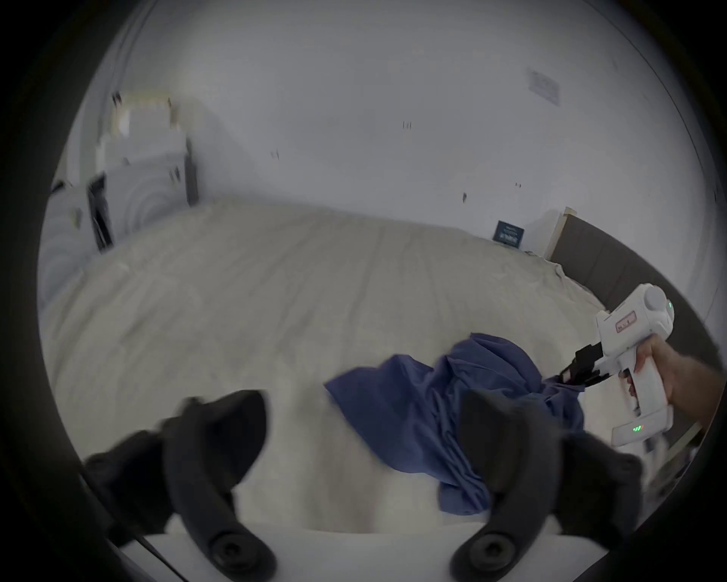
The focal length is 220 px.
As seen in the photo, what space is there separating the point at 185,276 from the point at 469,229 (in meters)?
1.15

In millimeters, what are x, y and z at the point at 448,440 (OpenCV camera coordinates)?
(95, 167, 193)

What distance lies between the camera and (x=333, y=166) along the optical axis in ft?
3.01

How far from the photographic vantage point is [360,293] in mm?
406

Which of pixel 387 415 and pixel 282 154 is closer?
pixel 387 415

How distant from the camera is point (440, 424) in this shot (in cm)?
21.1

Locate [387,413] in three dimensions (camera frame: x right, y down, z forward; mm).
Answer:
(27, 139, 218)

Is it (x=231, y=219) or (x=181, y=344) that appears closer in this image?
(x=181, y=344)

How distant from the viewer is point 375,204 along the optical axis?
0.99 meters

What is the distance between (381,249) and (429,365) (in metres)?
0.38

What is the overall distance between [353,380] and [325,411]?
5.1 centimetres

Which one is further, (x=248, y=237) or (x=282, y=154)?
(x=282, y=154)

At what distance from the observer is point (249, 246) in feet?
1.66

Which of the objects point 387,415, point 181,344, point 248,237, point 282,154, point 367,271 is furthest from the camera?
point 282,154

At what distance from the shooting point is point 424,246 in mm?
683

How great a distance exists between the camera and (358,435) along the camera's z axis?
0.20 meters

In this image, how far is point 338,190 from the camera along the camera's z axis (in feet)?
3.20

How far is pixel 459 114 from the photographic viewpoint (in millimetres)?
690

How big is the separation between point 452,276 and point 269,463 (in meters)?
0.54

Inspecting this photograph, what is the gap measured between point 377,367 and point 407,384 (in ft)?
0.15

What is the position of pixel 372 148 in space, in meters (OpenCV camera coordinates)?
(0.036, -0.658, 0.850)

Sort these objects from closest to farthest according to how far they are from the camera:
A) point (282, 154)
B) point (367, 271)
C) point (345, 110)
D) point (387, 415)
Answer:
point (387, 415) < point (367, 271) < point (345, 110) < point (282, 154)

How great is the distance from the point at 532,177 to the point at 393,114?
751 mm
